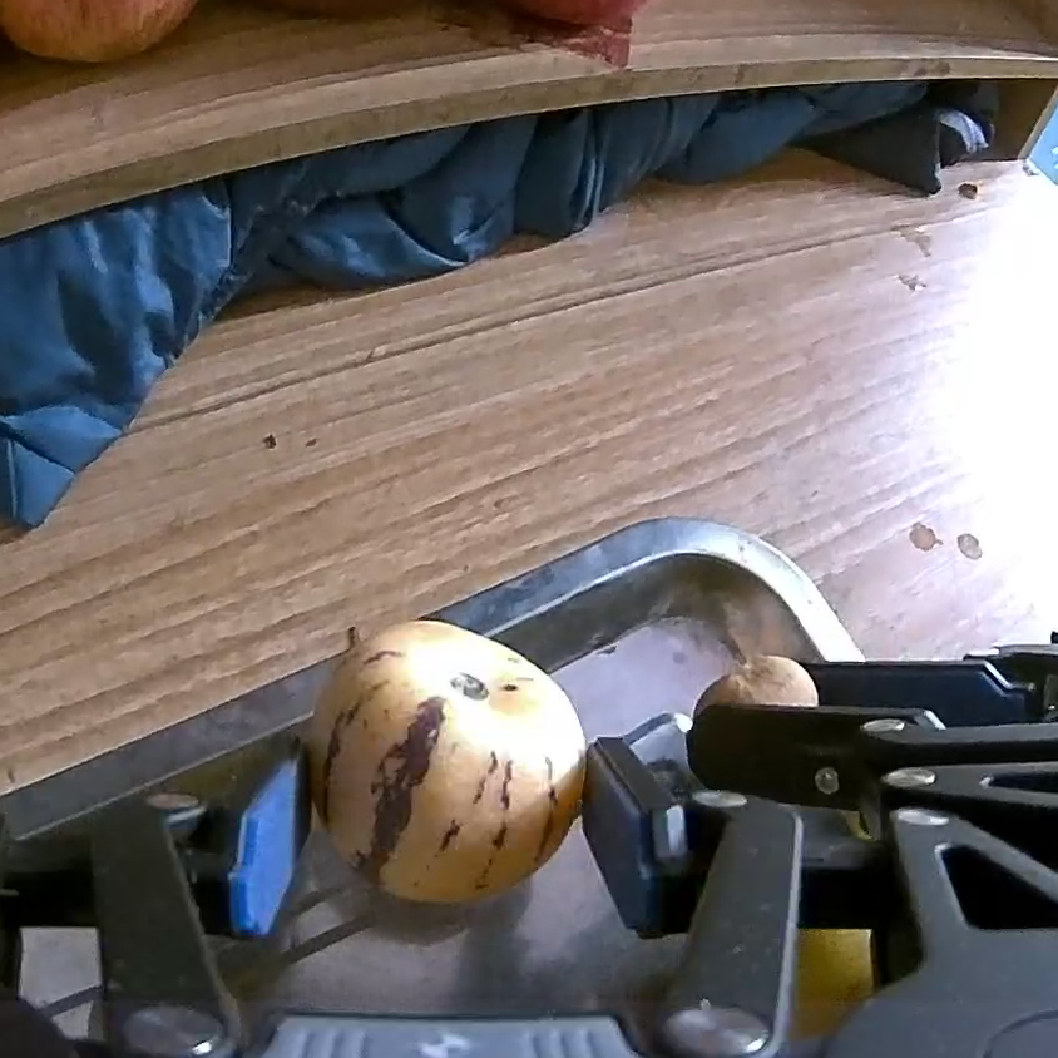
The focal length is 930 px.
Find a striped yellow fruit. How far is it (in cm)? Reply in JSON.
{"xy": [448, 761], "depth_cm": 13.6}
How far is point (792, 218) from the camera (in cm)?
32.3
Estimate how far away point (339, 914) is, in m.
0.186
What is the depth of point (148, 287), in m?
0.226
